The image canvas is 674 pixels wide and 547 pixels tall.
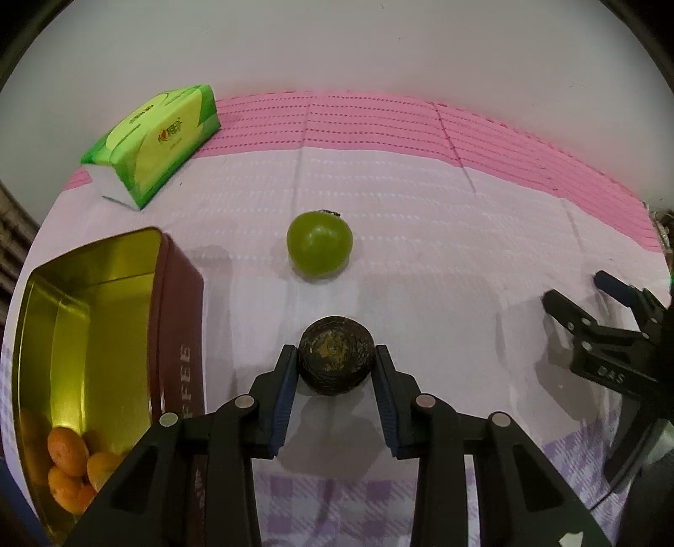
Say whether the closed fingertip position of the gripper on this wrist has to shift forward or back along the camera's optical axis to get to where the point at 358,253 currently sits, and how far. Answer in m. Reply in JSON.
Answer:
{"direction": "forward", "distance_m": 0.035}

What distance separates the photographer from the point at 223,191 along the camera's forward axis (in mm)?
189

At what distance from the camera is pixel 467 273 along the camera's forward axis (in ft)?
0.532

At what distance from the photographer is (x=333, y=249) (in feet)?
0.452

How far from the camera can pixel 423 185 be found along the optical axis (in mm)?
197

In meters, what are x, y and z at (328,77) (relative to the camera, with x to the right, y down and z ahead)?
(-0.009, -0.271, 0.257)

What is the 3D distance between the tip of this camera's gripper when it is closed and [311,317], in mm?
26

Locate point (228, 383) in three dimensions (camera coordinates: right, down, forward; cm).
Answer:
(-5.9, 5.4, 12.8)

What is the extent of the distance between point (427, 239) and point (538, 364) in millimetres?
123

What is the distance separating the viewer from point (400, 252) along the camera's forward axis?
167 millimetres

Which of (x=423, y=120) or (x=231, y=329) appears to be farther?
(x=423, y=120)

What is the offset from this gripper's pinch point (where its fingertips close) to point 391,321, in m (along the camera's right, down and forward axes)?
(0.033, -0.014, 0.016)

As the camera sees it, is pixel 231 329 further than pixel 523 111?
No

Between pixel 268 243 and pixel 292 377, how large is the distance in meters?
0.097

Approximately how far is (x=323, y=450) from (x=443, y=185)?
0.708ft

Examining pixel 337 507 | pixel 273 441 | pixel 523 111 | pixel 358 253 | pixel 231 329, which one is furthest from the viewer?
pixel 523 111

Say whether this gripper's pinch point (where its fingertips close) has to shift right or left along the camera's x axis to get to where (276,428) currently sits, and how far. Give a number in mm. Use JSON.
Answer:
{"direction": "left", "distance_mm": 18}

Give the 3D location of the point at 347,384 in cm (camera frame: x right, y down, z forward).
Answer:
(0.5, 4.4, 11.0)

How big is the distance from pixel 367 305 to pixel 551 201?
258mm

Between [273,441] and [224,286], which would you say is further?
[224,286]

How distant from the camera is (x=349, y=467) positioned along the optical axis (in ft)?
0.362

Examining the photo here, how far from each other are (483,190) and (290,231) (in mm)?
183

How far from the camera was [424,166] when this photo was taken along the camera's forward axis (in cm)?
20.8

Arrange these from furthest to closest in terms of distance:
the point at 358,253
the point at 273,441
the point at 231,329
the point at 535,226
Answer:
the point at 535,226, the point at 358,253, the point at 231,329, the point at 273,441

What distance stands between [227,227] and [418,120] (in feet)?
0.806

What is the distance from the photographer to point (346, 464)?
11.1cm

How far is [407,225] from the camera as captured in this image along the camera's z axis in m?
0.177
